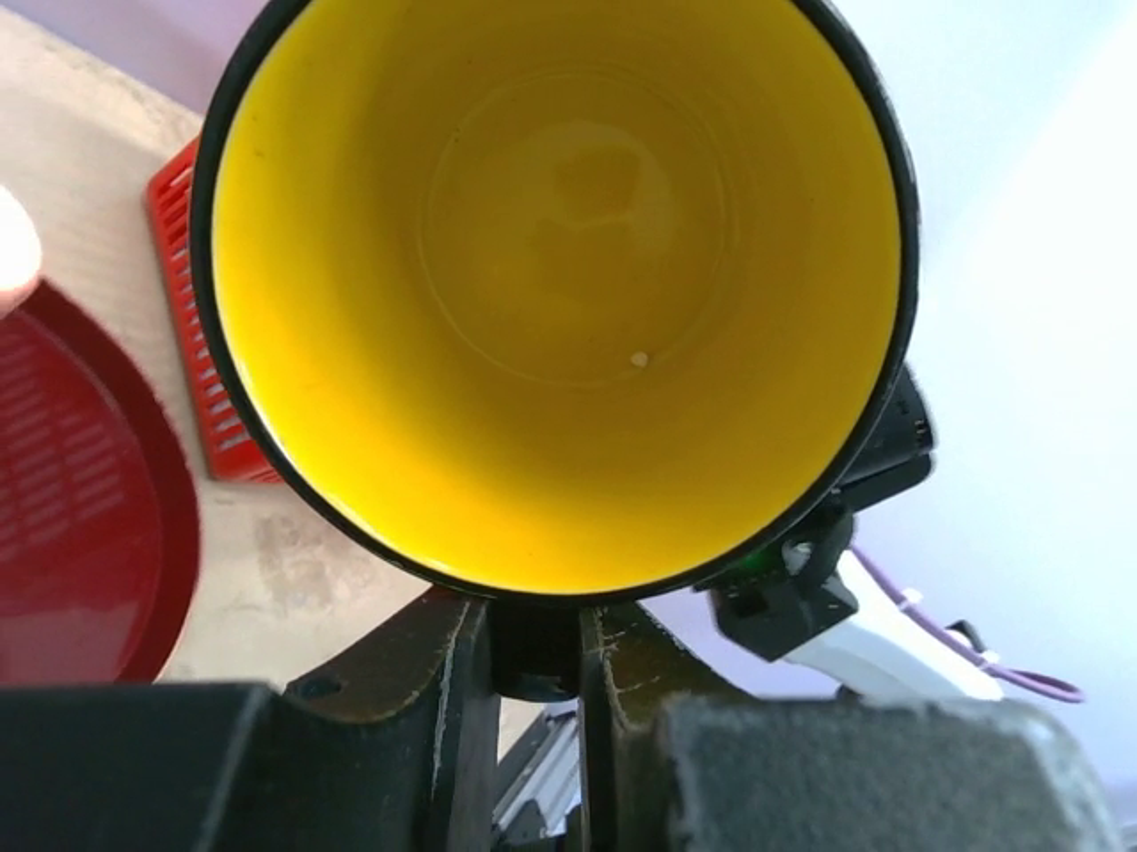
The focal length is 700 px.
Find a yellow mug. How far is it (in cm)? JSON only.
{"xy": [555, 270], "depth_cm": 14.8}
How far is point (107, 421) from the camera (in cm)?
43.7
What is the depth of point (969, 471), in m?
0.744
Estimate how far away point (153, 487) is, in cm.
44.8
